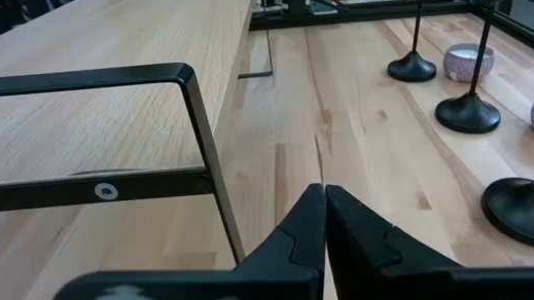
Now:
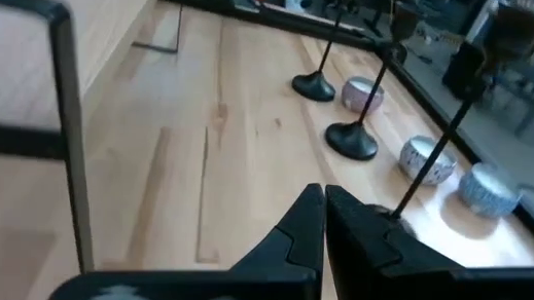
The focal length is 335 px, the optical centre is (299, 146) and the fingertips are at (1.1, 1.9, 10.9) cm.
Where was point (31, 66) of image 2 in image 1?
[173, 118]
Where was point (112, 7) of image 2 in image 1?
[215, 53]
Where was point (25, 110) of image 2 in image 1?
[176, 156]
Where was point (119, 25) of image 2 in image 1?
[225, 66]
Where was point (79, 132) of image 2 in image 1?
[218, 164]
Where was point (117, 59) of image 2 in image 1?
[230, 95]
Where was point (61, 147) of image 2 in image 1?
[208, 182]
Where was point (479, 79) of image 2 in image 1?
out of view
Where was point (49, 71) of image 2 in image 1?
[185, 120]
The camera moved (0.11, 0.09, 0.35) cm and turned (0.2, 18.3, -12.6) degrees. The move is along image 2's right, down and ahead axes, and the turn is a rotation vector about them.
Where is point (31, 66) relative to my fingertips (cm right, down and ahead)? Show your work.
Same point in image 1: (173, 118)
Lens distortion: small
Without the rotation = (173, 118) rotated by (-0.2, -18.3, 12.6) degrees = (42, 68)
Disparity in x = 42 - 31 = 11 px
Pixels from centre = 42 - 299 = -257 px
Depth = (focal length * move right - pixels from centre * move ahead) / disparity = (335 * 0.11 - (-257) * 0.35) / 11 = (36.85 - (-89.95)) / 11 = 126.8 / 11 = 11.5 cm
Right of the camera = (x - centre x) * depth / focal length = (31 - 299) * 11.5 / 335 = -9.2 cm
Down from the camera = (y - centre y) * depth / focal length = (66 - 146) * 11.5 / 335 = -2.7 cm
From the fingertips = (right, down, depth) - fingertips = (-9.2, -2.7, 11.5) - (1.1, 1.9, 10.9) = (-10.3, -4.6, 0.6) cm
Would the fingertips close on that exact spot? no
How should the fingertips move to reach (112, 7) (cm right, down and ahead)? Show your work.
Same point in image 1: (215, 53)
Lens distortion: small
Without the rotation = (215, 53) rotated by (-0.2, -18.3, 12.6) degrees = (115, 11)
Disparity in y = 11 - 7 = 4 px, too small to triangulate
Depth by eye ≈ 17.2 cm
Right of the camera = (x - centre x) * depth / focal length = (112 - 299) * 17.2 / 335 = -9.6 cm
Down from the camera = (y - centre y) * depth / focal length = (7 - 146) * 17.2 / 335 = -7.1 cm
From the fingertips = (right, down, depth) - fingertips = (-9.6, -7.1, 17.2) - (1.1, 1.9, 10.9) = (-10.7, -9.0, 6.3) cm
Would the fingertips close on that exact spot? no
